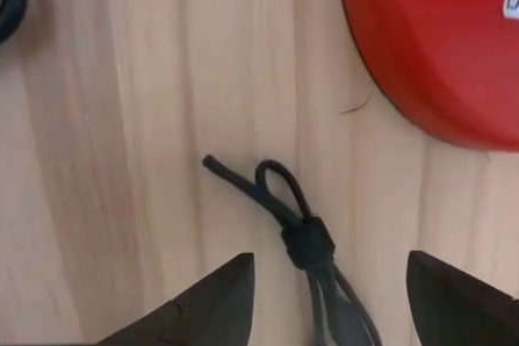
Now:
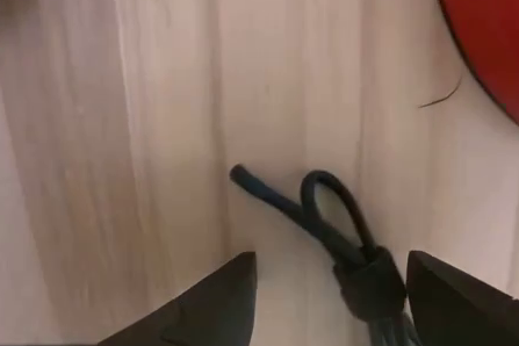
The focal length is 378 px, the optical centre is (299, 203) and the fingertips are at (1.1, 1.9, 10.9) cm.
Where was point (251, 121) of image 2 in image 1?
[216, 122]
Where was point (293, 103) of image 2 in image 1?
[246, 107]
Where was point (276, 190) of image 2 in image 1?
[238, 174]
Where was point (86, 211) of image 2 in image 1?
[91, 194]
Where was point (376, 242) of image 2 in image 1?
[312, 212]
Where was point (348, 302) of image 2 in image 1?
[292, 257]
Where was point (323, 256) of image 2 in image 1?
[274, 224]
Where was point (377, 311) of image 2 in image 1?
[311, 261]
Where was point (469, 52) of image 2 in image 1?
[373, 74]
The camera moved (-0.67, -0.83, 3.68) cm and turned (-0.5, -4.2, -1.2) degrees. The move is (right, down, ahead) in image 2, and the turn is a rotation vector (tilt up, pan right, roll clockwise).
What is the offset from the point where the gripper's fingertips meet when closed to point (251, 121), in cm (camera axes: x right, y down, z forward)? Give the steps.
Same point in image 1: (216, 122)
Lens distortion: small
Without the rotation = (216, 122) rotated by (0.5, 4.2, 1.2) degrees = (246, 118)
Shift in x = 246 - 251 = -5 px, too small to triangulate
Depth by eye ≈ 10.0 cm
Right of the camera = (x - centre x) · depth / focal length = (251 - 299) · 10.0 / 378 = -1.3 cm
Down from the camera = (y - centre y) · depth / focal length = (121 - 203) · 10.0 / 378 = -2.2 cm
Offset = (right, down, depth) - fingertips = (-1.3, -2.2, 10.0) - (1.1, 1.9, 10.9) = (-2.4, -4.1, -0.9) cm
Is that point where the fingertips would close? no
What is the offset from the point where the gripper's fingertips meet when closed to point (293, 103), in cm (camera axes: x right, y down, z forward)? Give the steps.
Same point in image 1: (246, 107)
Lens distortion: small
Without the rotation = (246, 107) rotated by (0.5, 4.2, 1.2) degrees = (276, 103)
Shift in x = 276 - 293 = -17 px
Pixels from centre = 276 - 299 = -23 px
Depth = (focal length · move right - pixels from centre · move ahead) / shift = (378 · (-0.67) - (-23) · 3.68) / (-17) = (-253.26 - (-84.64)) / (-17) = -168.62 / (-17) = 9.9 cm
Right of the camera = (x - centre x) · depth / focal length = (293 - 299) · 9.9 / 378 = -0.2 cm
Down from the camera = (y - centre y) · depth / focal length = (103 - 203) · 9.9 / 378 = -2.6 cm
Offset = (right, down, depth) - fingertips = (-0.2, -2.6, 9.9) - (1.1, 1.9, 10.9) = (-1.3, -4.5, -1.0) cm
Is that point where the fingertips would close? no
